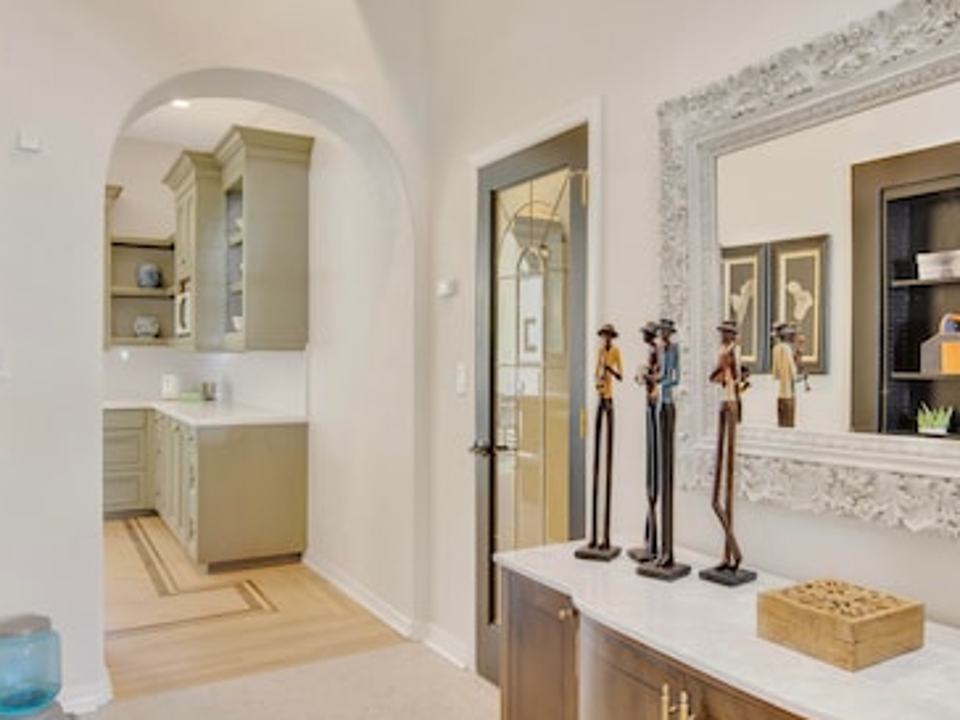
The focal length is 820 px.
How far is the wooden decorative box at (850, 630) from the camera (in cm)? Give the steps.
Edges: (757, 595), (924, 642)
Actual span ≈ 31.7 cm
Span in the image = √((924 − 757)² + (642 − 595)²) = 173 px
Distance from the camera = focal length × actual span / span in the image = 820 × 31.7 / 173 = 150.3 cm
